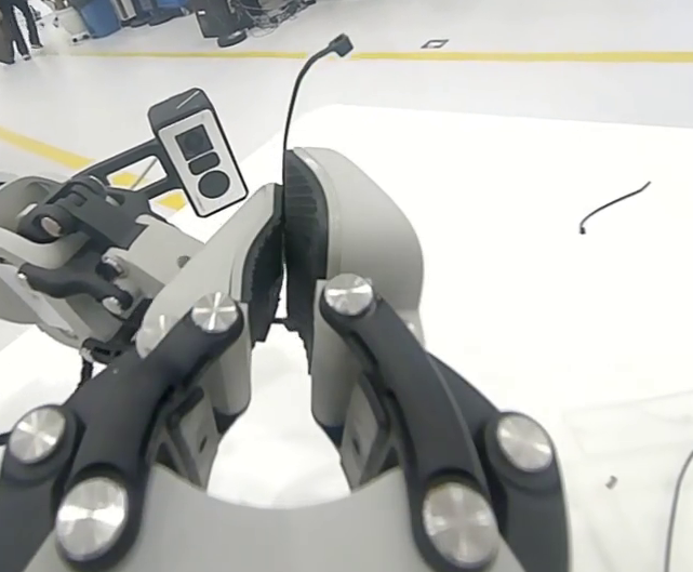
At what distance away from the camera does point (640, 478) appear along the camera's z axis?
308mm

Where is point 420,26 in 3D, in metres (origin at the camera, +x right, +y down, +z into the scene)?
(0.456, -1.604, 2.781)

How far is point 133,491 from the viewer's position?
0.210 feet

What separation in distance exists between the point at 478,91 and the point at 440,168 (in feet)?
5.810

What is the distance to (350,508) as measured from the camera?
6.8 cm

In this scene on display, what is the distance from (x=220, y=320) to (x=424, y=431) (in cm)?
3.6

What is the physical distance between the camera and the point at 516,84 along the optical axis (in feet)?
6.753

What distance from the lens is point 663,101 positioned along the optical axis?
1.781 m

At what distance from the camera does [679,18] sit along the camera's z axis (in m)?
2.176

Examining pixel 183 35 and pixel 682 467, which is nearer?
pixel 682 467

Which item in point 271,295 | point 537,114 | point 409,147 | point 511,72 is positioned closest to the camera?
point 271,295

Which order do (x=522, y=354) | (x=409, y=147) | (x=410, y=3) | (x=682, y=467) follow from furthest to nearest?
1. (x=410, y=3)
2. (x=409, y=147)
3. (x=522, y=354)
4. (x=682, y=467)

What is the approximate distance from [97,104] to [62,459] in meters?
3.572

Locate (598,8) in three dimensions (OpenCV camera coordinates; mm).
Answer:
(1298, -1448, 2432)

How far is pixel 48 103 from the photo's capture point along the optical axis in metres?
3.202

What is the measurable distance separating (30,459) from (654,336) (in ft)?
1.253

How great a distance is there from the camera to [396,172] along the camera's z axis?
0.559 meters

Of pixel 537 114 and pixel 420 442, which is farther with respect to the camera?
pixel 537 114

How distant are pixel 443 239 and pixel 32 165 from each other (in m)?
2.739

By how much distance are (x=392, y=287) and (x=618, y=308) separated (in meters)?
0.327

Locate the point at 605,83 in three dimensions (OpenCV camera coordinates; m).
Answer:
(1.014, -0.813, 1.923)

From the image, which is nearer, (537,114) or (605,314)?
(605,314)

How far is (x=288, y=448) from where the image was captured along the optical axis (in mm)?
348
